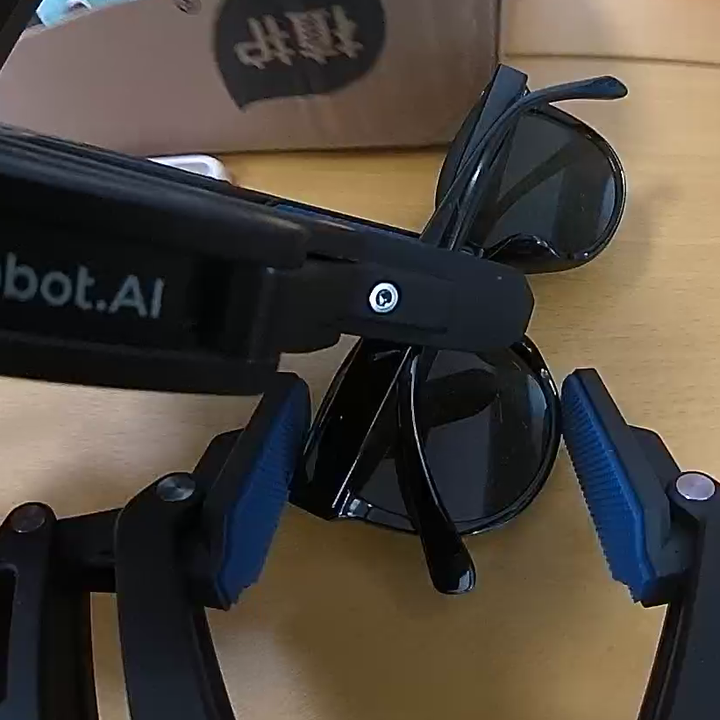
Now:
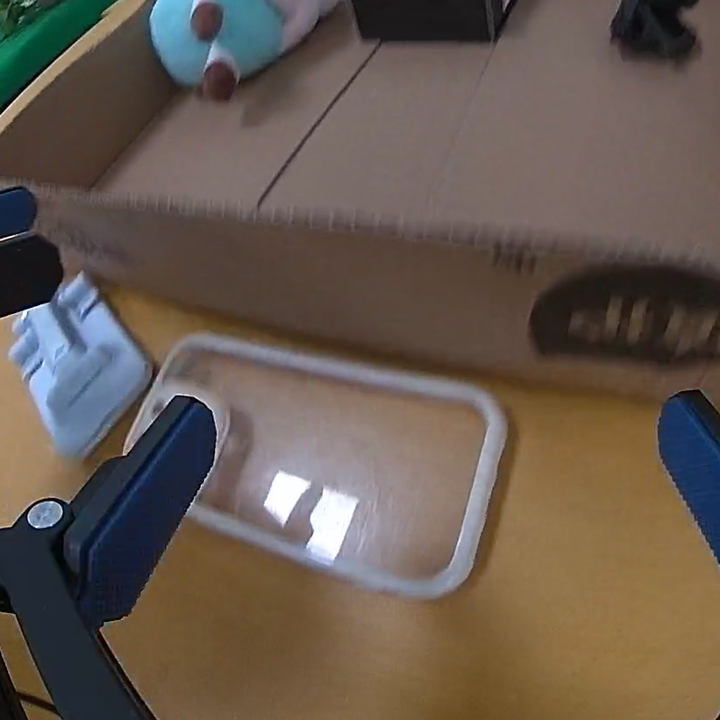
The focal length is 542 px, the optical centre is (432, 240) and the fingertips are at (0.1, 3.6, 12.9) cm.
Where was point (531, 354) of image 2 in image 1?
[236, 109]
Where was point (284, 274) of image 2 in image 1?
[77, 75]
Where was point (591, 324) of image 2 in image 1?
[252, 53]
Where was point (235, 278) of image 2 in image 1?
[52, 97]
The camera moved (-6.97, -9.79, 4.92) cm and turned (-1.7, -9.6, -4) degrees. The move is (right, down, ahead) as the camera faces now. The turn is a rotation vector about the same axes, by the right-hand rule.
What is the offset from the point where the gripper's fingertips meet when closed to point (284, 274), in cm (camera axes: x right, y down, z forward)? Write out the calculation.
Same point in image 1: (77, 75)
Lens distortion: too large to triangulate
Depth ≈ 16.6 cm
Right of the camera ≈ -4.7 cm
Down from the camera ≈ 1.1 cm
Offset = (right, down, depth) - fingertips = (-4.7, 1.1, 16.6) - (0.1, 3.6, 12.9) = (-4.8, -2.5, 3.7) cm
Would closing now pinch that exact spot? no
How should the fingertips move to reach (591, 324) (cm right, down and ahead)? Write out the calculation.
Same point in image 1: (252, 53)
Lens distortion: too large to triangulate
Depth ≈ 13.4 cm
Right of the camera ≈ 4.1 cm
Down from the camera ≈ 2.2 cm
Offset = (right, down, depth) - fingertips = (4.1, 2.2, 13.4) - (0.1, 3.6, 12.9) = (4.0, -1.4, 0.5) cm
Would closing now pinch that exact spot? maybe
